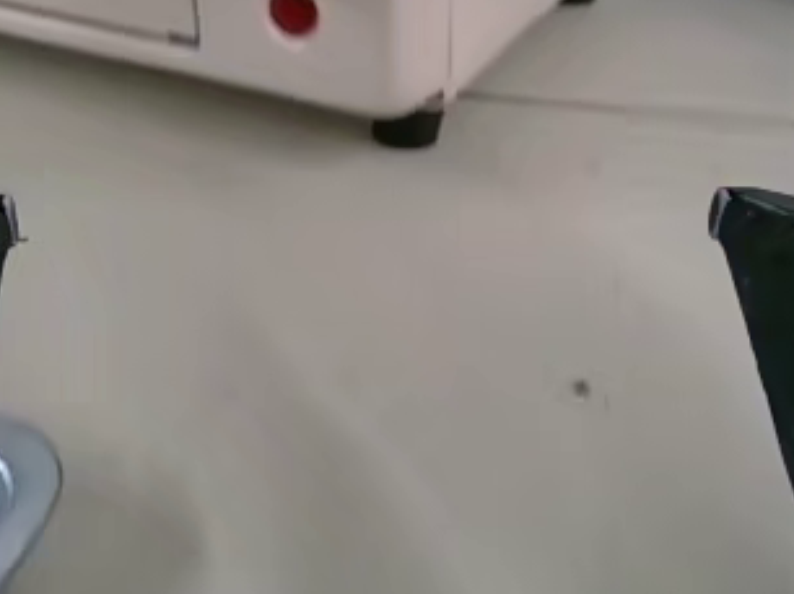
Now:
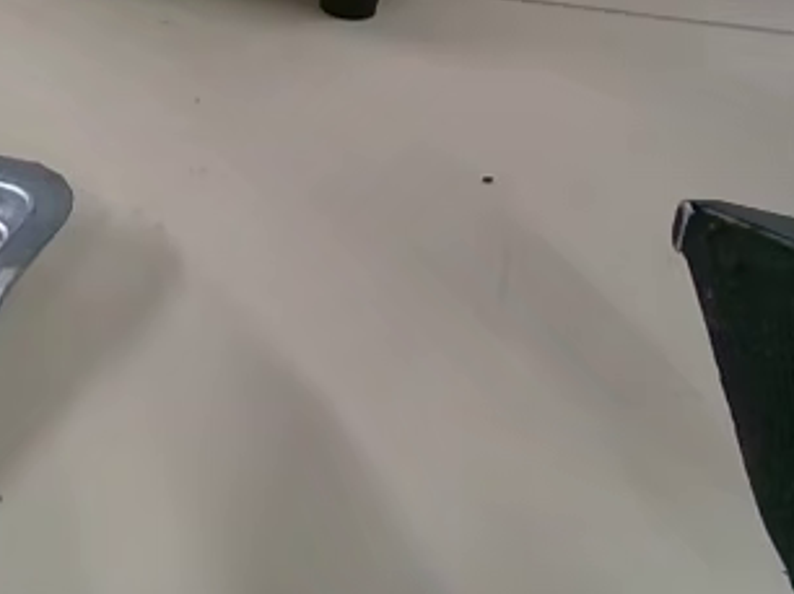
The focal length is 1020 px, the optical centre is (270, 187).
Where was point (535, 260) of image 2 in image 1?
[646, 521]
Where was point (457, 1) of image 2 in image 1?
[532, 116]
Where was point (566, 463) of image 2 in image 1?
out of view
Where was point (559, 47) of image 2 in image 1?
[655, 177]
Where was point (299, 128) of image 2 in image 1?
[348, 314]
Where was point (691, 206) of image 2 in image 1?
on the gripper
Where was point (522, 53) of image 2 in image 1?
[612, 187]
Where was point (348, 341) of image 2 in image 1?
out of view
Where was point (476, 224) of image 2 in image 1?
[567, 462]
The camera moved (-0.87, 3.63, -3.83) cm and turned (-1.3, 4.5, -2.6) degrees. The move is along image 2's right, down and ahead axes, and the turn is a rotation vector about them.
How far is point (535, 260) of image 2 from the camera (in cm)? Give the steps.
Same point in image 1: (646, 521)
Lens distortion: small
With the camera's turn undone = (646, 521) rotated by (1.3, -4.5, 2.6) degrees = (541, 502)
Disparity in y = 502 − 260 = 242 px
Pixels from centre = 502 − 187 = 315 px
Depth = (focal length × move down − pixels from centre × move ahead) ÷ disparity = (1020 × 3.63 − 315 × (-3.83)) ÷ 242 = (3702.6 − (-1206.45)) ÷ 242 = 4909.05 ÷ 242 = 20.3 cm
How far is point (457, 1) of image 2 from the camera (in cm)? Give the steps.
Same point in image 1: (532, 116)
Lens distortion: small
With the camera's turn undone = (532, 116) rotated by (1.3, -4.5, 2.6) degrees = (452, 104)
Disparity in y = 104 − 1 = 103 px
Pixels from centre = 104 − 187 = -83 px
Depth = (focal length × move down − pixels from centre × move ahead) ÷ disparity = (1020 × 3.63 − (-83) × (-3.83)) ÷ 103 = (3702.6 − 317.89) ÷ 103 = 3384.71 ÷ 103 = 32.9 cm
